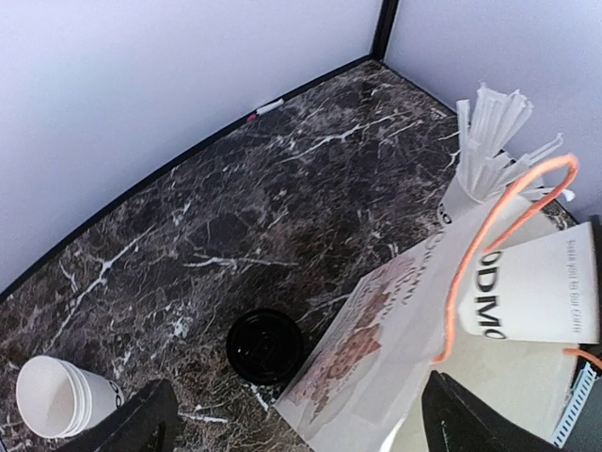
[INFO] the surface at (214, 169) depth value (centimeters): 54.2
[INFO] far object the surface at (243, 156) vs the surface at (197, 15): surface at (243, 156)
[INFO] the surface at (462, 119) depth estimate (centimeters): 35.6
